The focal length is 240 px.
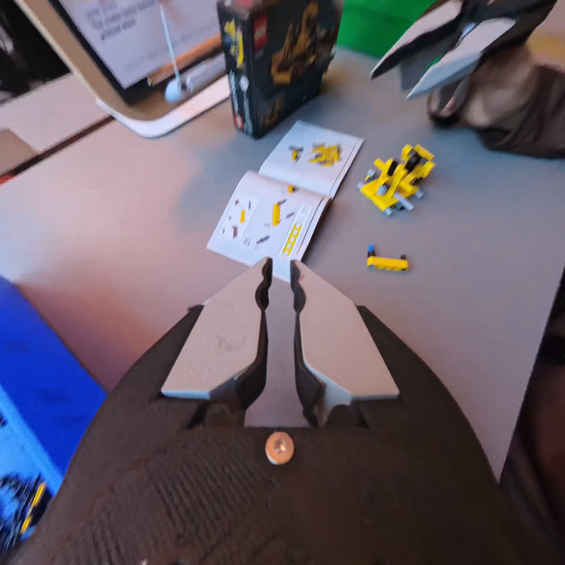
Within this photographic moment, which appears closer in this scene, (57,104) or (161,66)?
(161,66)

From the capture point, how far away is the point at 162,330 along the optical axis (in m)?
0.218

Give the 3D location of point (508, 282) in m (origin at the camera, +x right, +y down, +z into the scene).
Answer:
(0.223, 0.000, 0.234)

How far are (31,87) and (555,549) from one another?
8.978ft

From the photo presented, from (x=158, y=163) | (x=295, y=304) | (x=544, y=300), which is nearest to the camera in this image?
(x=295, y=304)

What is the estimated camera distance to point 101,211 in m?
0.280

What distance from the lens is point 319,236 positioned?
26.1 centimetres

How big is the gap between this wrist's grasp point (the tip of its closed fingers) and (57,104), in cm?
49.7

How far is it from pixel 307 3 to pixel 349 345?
376 mm

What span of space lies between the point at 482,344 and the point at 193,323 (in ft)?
0.805

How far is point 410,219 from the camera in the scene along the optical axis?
0.270m

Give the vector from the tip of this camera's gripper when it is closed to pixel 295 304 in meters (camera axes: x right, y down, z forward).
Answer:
(0.006, 0.025, -0.042)

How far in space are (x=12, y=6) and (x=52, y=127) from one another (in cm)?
200.4

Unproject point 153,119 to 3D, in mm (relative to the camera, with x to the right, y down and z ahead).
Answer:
(-144, -183, 265)

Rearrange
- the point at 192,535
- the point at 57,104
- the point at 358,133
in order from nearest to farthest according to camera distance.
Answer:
the point at 192,535 → the point at 358,133 → the point at 57,104

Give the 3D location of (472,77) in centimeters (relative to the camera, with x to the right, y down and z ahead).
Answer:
(22.0, -23.8, 27.5)

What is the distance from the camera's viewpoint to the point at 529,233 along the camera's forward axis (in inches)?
10.20

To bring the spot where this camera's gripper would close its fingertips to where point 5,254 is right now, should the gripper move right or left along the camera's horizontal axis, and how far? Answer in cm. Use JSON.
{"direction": "left", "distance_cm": 29.7}

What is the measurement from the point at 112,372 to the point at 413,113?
497 millimetres

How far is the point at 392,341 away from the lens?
0.261 feet

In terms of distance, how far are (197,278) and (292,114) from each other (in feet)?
0.960

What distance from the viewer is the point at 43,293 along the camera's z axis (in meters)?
0.234

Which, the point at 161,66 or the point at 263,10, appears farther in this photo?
the point at 161,66

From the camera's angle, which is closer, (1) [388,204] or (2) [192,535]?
(2) [192,535]

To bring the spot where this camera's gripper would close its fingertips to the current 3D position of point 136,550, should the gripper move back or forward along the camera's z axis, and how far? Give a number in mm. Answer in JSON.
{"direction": "back", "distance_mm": 114}

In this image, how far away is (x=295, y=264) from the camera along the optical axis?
12.4 cm

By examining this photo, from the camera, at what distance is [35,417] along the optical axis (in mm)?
107
